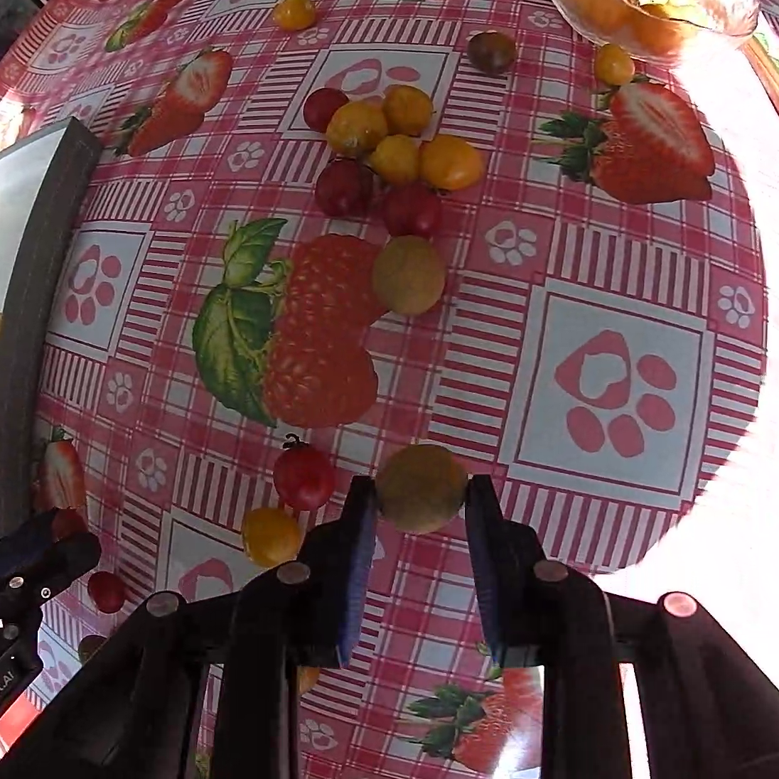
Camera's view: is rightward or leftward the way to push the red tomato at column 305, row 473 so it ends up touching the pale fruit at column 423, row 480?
rightward
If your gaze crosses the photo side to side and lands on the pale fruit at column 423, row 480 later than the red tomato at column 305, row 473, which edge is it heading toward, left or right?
right
